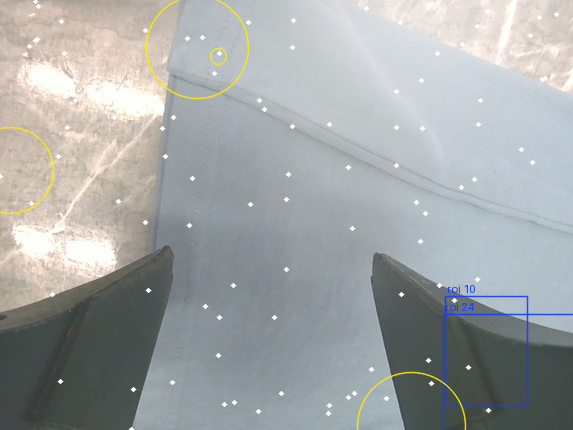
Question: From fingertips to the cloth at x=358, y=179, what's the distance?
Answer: About 2.9in.

